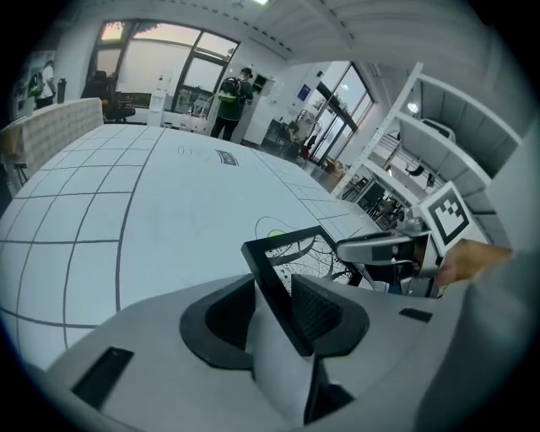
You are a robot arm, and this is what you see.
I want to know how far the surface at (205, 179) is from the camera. 0.20m.
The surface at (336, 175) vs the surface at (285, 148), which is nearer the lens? The surface at (285, 148).
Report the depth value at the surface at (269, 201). 0.24m.
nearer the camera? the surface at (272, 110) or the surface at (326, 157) The surface at (272, 110).
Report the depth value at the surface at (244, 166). 0.30m.
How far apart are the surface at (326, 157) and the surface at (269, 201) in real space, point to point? 6.36m.
